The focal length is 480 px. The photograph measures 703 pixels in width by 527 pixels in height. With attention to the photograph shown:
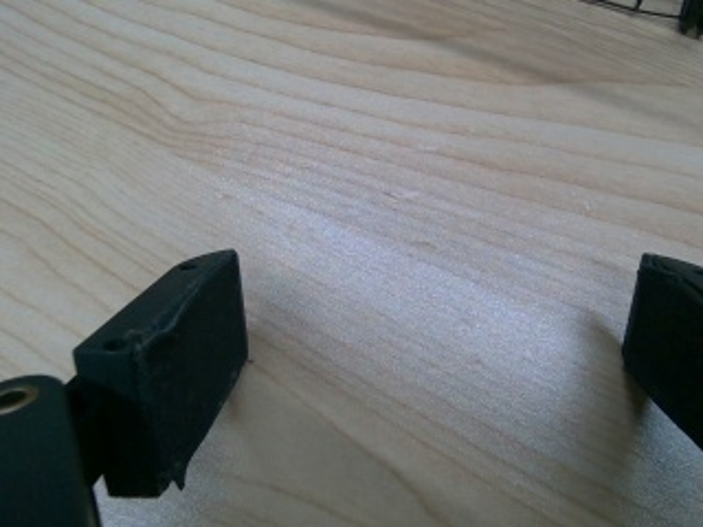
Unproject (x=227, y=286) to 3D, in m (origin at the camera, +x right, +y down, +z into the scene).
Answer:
(-0.021, 0.004, 0.084)

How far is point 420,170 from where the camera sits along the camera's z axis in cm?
12.1

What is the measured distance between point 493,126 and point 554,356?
64 millimetres

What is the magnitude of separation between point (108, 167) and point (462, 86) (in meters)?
0.098

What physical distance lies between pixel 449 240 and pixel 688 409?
0.059m

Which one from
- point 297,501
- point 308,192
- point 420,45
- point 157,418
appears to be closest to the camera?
point 157,418

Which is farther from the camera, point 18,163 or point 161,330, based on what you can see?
point 18,163

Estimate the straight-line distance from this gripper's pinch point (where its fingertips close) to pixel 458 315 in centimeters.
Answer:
1.0

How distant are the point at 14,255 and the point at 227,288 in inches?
2.69

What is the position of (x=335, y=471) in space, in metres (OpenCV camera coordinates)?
(-0.003, 0.039, 0.091)

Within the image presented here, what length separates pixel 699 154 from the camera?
0.384 feet

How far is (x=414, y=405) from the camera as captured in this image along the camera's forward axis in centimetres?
9.5

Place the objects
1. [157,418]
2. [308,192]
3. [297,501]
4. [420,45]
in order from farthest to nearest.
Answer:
1. [420,45]
2. [308,192]
3. [297,501]
4. [157,418]

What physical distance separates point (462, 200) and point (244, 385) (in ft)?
0.215

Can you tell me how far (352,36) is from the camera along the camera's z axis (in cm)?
14.6

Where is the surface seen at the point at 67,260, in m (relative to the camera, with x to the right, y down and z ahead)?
(-0.066, -0.001, 0.117)

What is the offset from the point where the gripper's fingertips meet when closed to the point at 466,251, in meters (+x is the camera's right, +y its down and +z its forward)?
(0.008, -0.009, -0.001)

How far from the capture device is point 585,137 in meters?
0.122

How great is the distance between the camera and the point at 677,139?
120mm

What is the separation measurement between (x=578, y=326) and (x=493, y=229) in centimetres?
2.9

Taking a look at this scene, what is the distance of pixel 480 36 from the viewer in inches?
5.61

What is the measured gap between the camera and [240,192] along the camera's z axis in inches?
4.83

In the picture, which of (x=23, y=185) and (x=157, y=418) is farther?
(x=23, y=185)

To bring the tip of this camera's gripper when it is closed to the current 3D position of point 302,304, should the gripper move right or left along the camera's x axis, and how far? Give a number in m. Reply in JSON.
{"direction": "left", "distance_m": 0.030}

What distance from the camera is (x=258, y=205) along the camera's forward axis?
4.74 inches

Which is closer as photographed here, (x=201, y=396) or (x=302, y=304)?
(x=201, y=396)

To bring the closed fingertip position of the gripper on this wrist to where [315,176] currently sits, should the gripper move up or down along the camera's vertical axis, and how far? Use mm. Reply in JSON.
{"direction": "up", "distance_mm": 29}
